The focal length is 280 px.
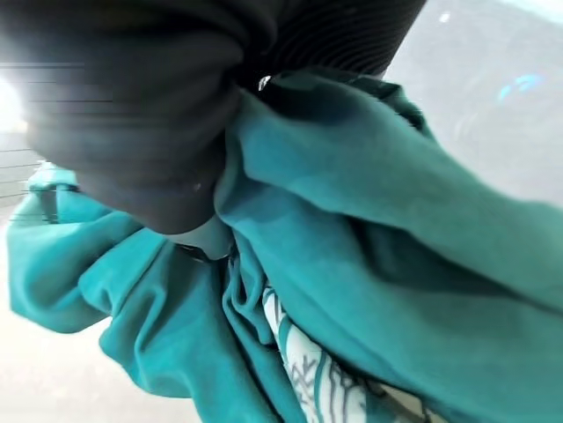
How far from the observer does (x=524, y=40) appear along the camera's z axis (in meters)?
0.336

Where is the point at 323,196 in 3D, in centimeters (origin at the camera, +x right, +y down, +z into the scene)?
(1.3, -0.7, 6.3)

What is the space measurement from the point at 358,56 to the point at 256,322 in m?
0.085

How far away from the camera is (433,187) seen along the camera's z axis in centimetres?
6.5

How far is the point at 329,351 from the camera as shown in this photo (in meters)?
0.072

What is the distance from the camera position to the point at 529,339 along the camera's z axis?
2.52 inches

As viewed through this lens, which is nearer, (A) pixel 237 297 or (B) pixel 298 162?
(B) pixel 298 162

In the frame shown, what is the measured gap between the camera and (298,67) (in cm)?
7.6

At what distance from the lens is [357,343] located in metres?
0.067

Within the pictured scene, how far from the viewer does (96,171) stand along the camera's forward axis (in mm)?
64

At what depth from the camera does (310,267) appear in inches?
2.63

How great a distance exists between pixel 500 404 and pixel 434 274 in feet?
0.108

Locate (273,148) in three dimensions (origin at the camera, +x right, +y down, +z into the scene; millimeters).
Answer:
(1, -18, 64)

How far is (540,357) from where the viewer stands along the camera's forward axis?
6.3cm

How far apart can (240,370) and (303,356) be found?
3.6 centimetres

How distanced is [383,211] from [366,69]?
43 millimetres

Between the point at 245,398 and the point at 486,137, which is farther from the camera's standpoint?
the point at 486,137

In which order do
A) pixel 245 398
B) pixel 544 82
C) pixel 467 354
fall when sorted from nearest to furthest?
pixel 467 354 < pixel 245 398 < pixel 544 82

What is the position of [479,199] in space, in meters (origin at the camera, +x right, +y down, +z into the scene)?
(0.051, -0.006, 0.067)

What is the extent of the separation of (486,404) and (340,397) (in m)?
0.033

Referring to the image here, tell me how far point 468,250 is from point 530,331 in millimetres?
24

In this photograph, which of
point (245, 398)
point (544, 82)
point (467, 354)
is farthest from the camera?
point (544, 82)
